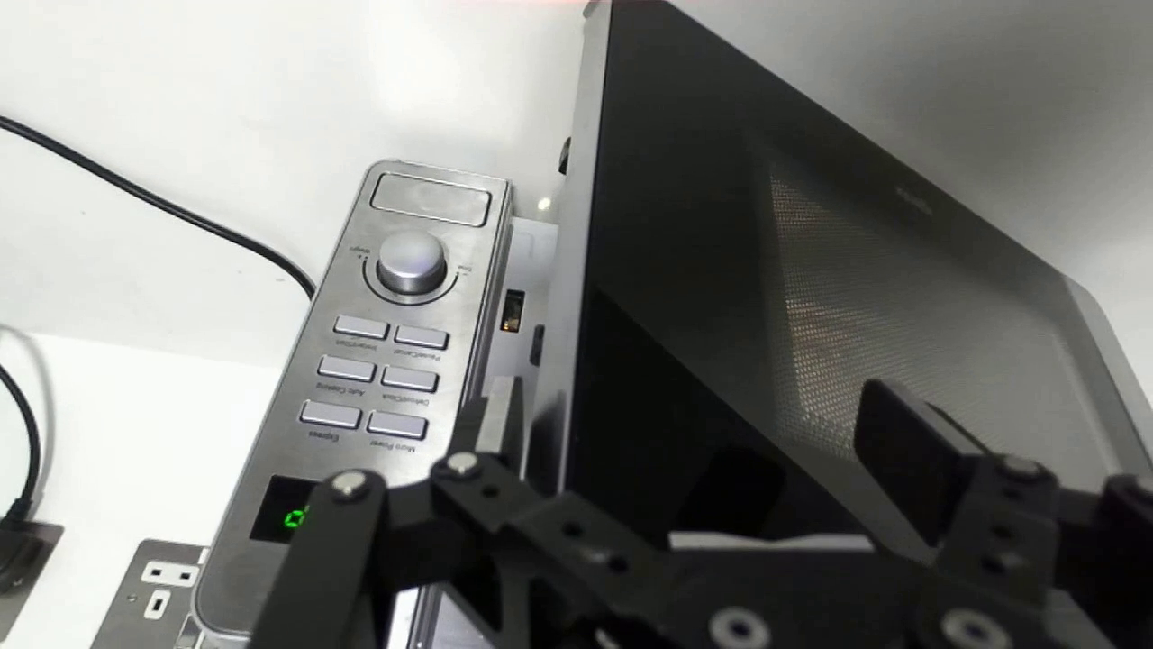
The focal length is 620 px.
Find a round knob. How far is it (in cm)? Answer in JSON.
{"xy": [410, 264], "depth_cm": 29.1}
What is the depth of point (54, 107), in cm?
35.2
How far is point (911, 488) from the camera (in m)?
0.135
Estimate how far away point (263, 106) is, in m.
0.339
